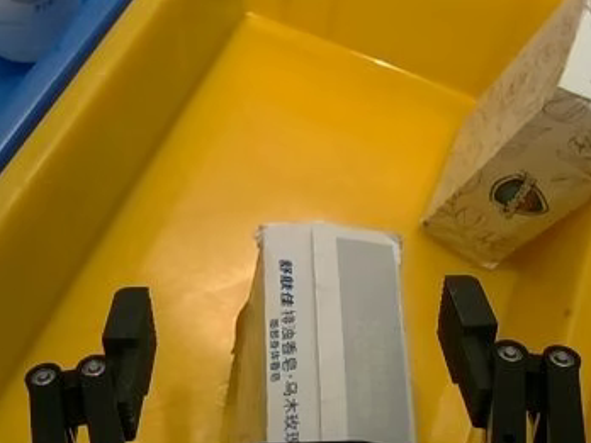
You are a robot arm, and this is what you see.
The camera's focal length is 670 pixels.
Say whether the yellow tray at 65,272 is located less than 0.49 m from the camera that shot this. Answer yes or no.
Yes

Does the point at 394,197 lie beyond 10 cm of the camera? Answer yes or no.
Yes

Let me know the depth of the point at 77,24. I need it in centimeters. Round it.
22 cm

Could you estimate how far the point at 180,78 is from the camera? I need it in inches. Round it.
11 in

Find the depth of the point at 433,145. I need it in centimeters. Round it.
29 cm

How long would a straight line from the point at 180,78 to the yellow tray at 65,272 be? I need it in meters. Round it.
0.09 m

